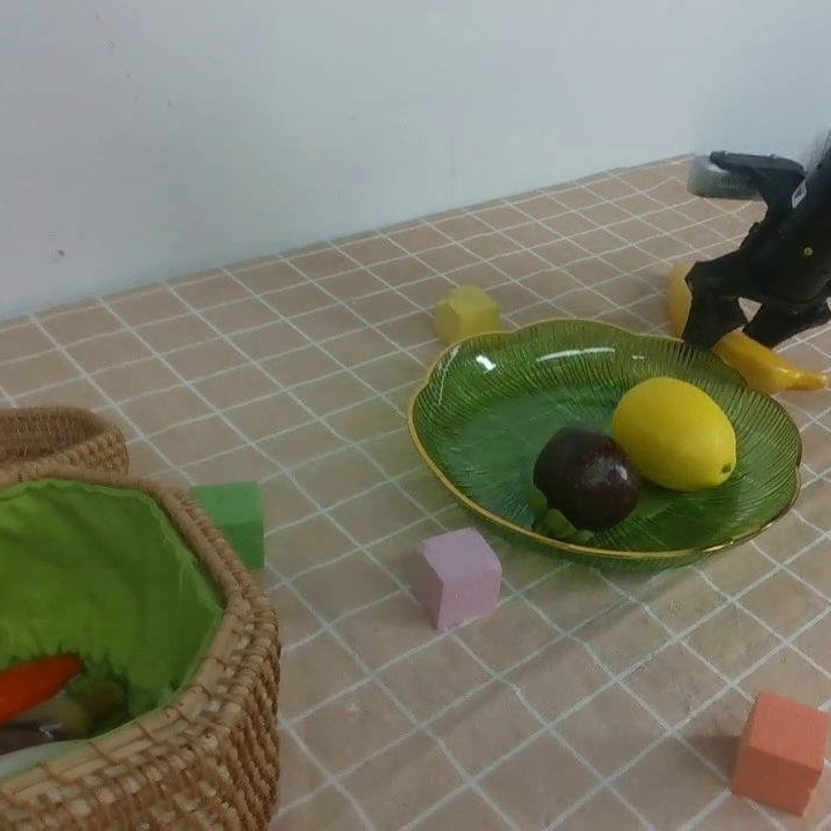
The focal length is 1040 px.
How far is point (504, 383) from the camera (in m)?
0.724
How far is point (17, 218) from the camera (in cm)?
72.0
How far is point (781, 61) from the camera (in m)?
1.225
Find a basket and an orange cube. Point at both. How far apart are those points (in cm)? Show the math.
Basket: at (179, 771), depth ≈ 34.3 cm
Orange cube: at (784, 736), depth ≈ 49.0 cm
Offset in the image plane ≈ 23.1 cm
Depth offset = 49.0 − 34.3 = 14.7 cm
Straight-line distance = √(offset in the image plane² + depth offset²) = √(23.1² + 14.7²) = 27.4 cm
